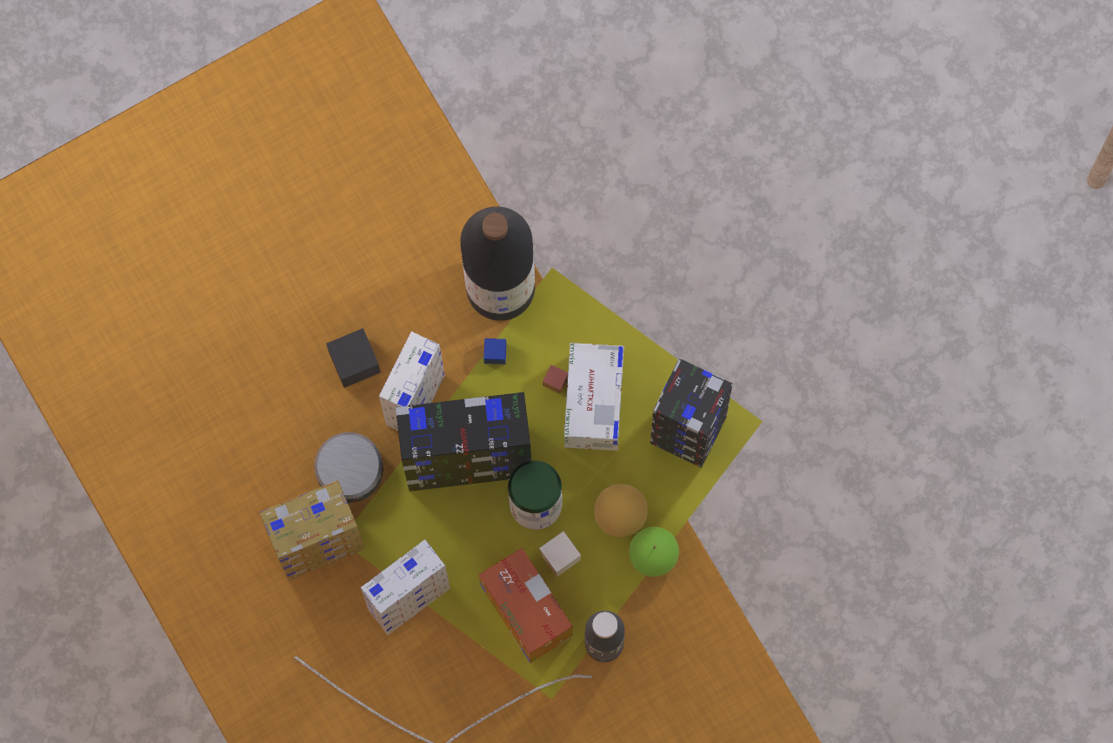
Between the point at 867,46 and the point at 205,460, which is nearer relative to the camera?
the point at 205,460

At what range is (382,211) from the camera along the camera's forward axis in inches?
187.80

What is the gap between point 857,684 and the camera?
5415 millimetres

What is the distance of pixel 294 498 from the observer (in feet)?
14.838

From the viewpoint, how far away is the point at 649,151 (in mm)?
5591

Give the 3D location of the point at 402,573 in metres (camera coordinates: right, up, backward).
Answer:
(-0.186, -0.244, -4.491)

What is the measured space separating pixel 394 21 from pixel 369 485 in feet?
3.902

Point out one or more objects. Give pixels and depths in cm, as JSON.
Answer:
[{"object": "box", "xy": [690, 412], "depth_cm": 450.2}]

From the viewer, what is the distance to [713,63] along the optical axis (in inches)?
221.27

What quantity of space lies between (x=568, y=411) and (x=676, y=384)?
0.614 feet

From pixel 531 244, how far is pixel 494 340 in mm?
224

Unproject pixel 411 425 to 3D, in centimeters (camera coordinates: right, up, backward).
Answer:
(-17.5, -6.5, -449.8)

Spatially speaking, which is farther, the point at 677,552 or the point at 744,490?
the point at 744,490

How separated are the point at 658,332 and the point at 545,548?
0.951 m

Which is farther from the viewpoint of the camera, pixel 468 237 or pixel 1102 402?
pixel 1102 402

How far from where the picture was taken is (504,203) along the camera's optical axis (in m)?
5.576

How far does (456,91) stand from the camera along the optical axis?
561.4 cm

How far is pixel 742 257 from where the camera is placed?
555.5 cm
